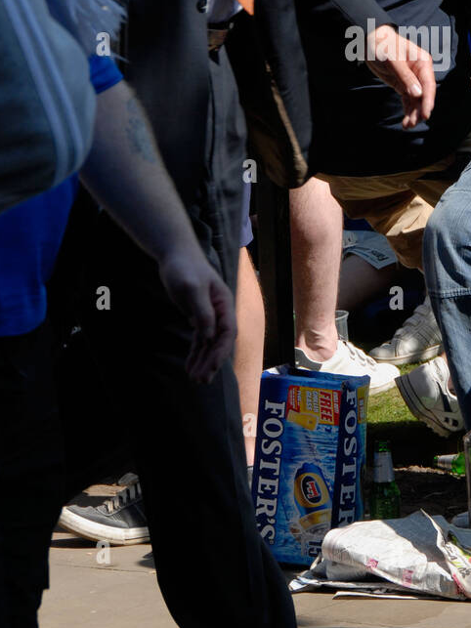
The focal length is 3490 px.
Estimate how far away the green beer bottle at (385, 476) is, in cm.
927.3
